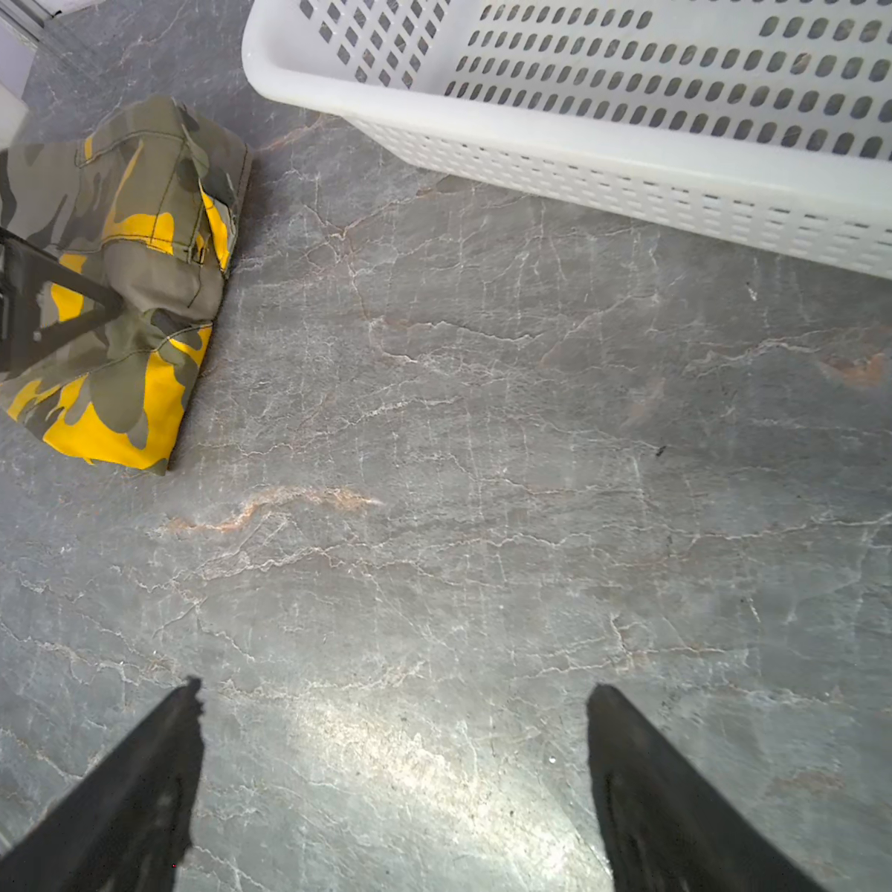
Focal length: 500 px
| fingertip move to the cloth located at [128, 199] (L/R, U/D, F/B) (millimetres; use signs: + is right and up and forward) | -178, +66, +319 |
